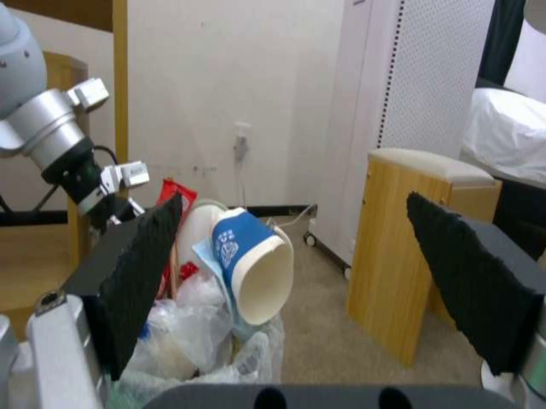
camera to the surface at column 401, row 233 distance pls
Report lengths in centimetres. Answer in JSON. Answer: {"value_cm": 75.6}
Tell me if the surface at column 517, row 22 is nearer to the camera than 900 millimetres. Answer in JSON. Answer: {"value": false}
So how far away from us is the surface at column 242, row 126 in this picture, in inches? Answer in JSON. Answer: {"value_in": 55.0}
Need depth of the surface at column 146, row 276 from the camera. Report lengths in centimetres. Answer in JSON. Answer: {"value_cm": 9.0}
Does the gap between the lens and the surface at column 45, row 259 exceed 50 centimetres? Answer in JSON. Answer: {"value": true}
